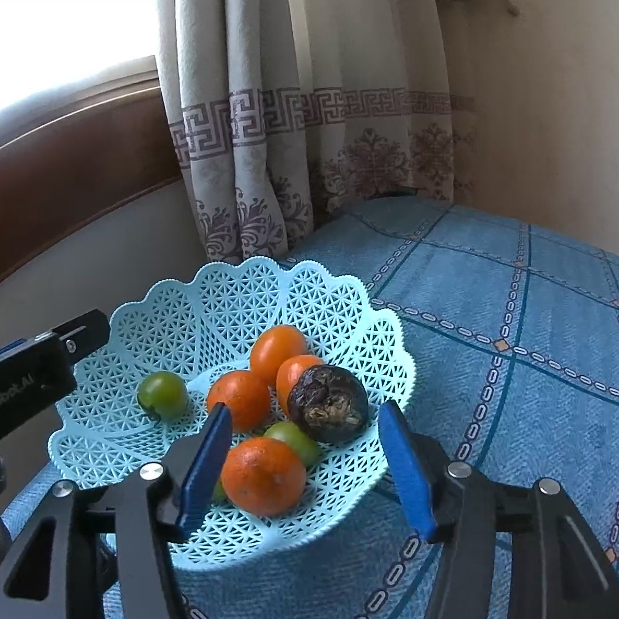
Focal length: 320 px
will need to grip the dark purple wrinkled fruit, how wide is it
Give it in centimeters.

Around 4.1 cm, I'd say.

Next, the distance between the blue cloth at pixel 564,361 and the dark purple wrinkled fruit at pixel 327,401. Give it in centimeters.

It's about 19.6 cm.

